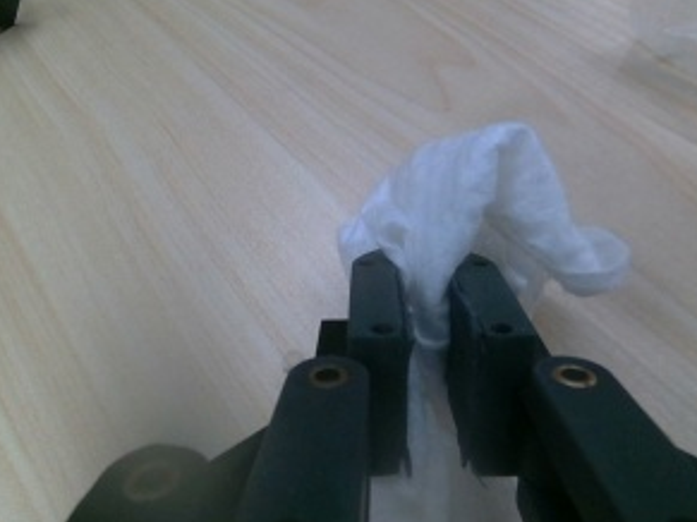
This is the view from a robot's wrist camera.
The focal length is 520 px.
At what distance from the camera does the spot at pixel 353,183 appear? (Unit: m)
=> 0.159 meters
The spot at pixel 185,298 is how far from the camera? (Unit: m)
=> 0.147 meters
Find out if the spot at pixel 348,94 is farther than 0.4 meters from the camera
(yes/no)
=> no
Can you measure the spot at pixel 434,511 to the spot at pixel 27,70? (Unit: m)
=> 0.222 meters
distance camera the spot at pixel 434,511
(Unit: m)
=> 0.089 meters
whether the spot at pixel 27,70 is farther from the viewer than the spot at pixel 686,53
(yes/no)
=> yes
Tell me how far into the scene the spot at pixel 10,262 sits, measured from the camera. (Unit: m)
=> 0.162 meters
